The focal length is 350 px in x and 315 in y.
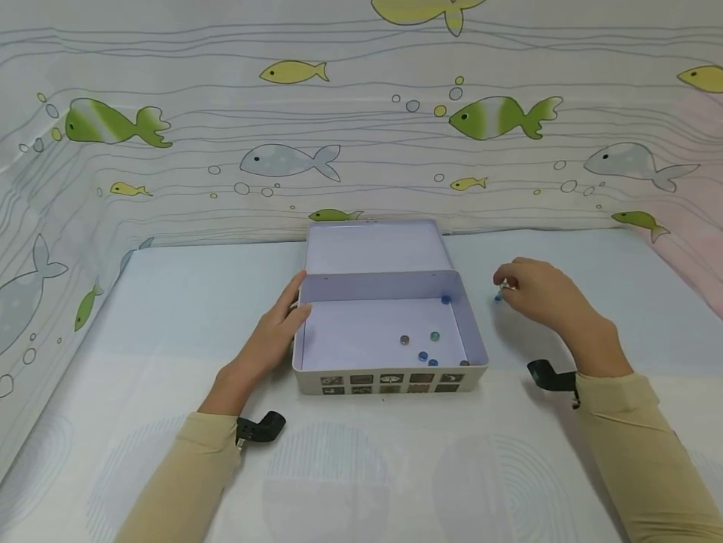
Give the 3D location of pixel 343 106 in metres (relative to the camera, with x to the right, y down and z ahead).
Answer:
(-0.027, -0.272, 0.522)

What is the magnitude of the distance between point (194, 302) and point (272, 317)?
19.4 cm

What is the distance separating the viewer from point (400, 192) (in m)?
0.644

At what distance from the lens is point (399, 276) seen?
587 millimetres

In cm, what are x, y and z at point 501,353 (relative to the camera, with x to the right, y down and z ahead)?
(20.6, 13.5, 53.7)

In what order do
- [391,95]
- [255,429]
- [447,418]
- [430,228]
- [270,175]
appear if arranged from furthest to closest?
[430,228] → [270,175] → [391,95] → [447,418] → [255,429]

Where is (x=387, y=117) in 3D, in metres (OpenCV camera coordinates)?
(0.039, -0.261, 0.541)

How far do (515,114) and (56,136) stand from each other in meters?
0.653

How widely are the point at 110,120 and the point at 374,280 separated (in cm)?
47.1

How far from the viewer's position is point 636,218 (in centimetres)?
71.4

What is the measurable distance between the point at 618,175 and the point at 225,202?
2.329 feet

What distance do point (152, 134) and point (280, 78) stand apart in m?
0.210

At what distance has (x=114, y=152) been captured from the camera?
524 millimetres

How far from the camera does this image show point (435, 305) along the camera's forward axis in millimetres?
593

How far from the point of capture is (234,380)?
1.371ft

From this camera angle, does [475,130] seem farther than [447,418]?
Yes

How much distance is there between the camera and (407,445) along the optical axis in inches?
17.24

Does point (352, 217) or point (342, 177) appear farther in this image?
point (352, 217)

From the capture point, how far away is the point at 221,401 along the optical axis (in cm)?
40.5

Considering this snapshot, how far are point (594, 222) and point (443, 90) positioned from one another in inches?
17.35

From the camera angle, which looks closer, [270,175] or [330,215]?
[270,175]

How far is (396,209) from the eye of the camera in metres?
0.668

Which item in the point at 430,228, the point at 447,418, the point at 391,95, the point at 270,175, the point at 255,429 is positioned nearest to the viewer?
the point at 255,429
